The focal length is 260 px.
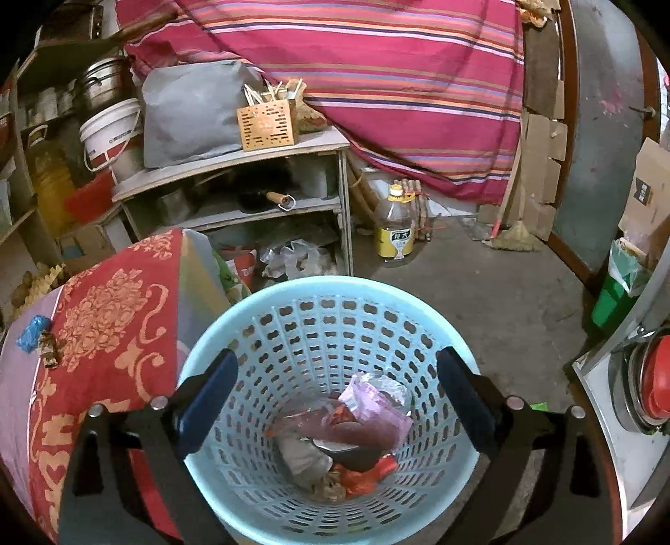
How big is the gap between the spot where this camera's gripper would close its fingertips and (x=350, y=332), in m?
0.173

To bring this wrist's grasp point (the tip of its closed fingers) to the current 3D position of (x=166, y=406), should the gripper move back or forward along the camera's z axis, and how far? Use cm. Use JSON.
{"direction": "back", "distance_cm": 6.6}

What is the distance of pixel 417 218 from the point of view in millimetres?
1034

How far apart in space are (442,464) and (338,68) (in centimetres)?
108.0

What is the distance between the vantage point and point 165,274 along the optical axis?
323 mm

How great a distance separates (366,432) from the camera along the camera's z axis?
0.260 metres

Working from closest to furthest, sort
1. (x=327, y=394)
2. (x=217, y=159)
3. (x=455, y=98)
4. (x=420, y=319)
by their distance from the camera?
1. (x=420, y=319)
2. (x=327, y=394)
3. (x=217, y=159)
4. (x=455, y=98)

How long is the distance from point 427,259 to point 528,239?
63.4 centimetres

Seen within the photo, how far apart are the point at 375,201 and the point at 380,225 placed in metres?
0.134

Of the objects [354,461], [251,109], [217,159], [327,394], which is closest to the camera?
[354,461]

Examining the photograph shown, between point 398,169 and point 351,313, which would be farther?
point 398,169

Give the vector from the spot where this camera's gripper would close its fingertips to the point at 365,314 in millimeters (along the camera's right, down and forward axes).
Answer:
(30, 6, 148)

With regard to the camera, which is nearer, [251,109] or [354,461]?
[354,461]

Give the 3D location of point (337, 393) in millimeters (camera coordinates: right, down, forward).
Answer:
(2, 187, 378)

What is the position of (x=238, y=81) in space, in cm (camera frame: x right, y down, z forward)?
(-27.6, -55.0, 53.9)

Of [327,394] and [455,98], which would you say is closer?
[327,394]

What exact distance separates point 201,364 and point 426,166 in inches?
44.89

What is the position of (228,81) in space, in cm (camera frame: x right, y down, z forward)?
(-30.3, -54.5, 52.8)

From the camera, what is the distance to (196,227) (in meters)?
0.758

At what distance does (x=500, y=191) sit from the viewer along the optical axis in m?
1.157

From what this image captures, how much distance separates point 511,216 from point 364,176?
867 millimetres

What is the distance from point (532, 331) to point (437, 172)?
2.633ft

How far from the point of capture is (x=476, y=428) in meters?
0.069

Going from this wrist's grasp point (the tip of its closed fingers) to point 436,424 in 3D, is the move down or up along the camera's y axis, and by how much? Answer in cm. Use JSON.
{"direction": "down", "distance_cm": 11.0}

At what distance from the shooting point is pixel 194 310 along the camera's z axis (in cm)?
32.5

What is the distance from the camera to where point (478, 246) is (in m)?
1.150

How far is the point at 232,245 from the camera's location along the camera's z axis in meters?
0.969
